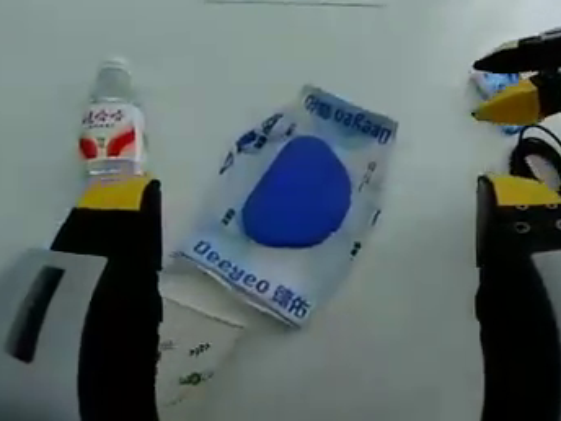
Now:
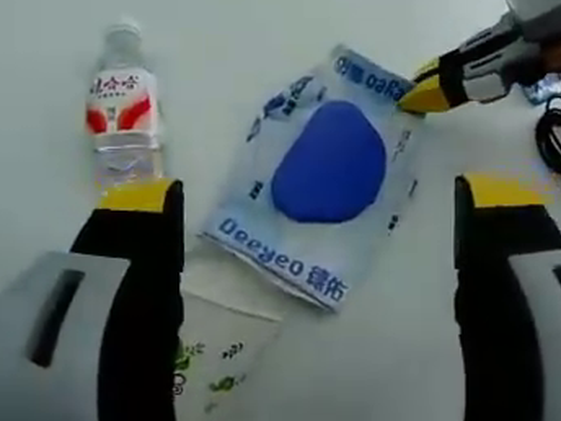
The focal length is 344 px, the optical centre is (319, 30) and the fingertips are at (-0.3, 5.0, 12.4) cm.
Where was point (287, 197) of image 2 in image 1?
[256, 223]
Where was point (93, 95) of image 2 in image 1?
[85, 125]
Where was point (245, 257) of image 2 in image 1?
[216, 275]
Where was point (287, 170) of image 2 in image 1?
[257, 199]
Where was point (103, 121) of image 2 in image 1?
[94, 148]
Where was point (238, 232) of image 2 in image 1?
[211, 253]
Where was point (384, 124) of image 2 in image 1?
[350, 157]
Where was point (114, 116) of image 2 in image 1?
[104, 144]
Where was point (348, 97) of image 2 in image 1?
[315, 132]
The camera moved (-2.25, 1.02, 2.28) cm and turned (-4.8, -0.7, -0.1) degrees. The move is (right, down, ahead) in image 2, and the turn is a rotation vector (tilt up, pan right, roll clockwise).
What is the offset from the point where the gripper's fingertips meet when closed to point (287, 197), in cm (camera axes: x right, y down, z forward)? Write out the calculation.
Same point in image 1: (256, 223)
Lens distortion: too large to triangulate
Depth: about 21.2 cm
Right of the camera: about -2.2 cm
Down from the camera: about 11.2 cm
Offset = (right, down, depth) - fingertips = (-2.2, 11.2, 21.2) - (-0.3, 5.0, 12.4) = (-1.9, 6.2, 8.8) cm
Between the fingers? no
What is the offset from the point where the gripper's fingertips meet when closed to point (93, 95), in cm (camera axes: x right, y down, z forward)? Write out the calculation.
Same point in image 1: (85, 125)
Lens distortion: too large to triangulate
Depth: about 17.7 cm
Right of the camera: about -14.0 cm
Down from the camera: about 4.0 cm
Offset = (right, down, depth) - fingertips = (-14.0, 4.0, 17.7) - (-0.3, 5.0, 12.4) = (-13.7, -1.0, 5.3) cm
Between the fingers? no
